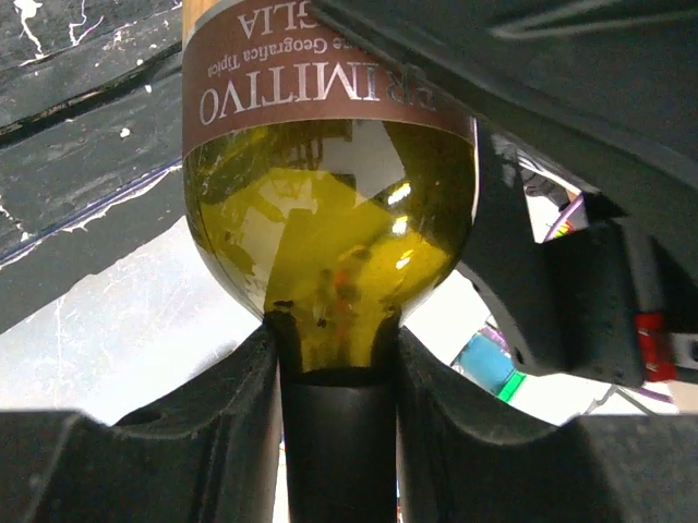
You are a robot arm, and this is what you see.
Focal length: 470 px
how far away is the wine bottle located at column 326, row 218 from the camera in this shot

9.3 cm

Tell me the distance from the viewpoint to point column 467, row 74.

7.9 cm

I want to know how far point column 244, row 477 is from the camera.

8.2 cm

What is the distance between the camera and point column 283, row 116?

8.9 cm

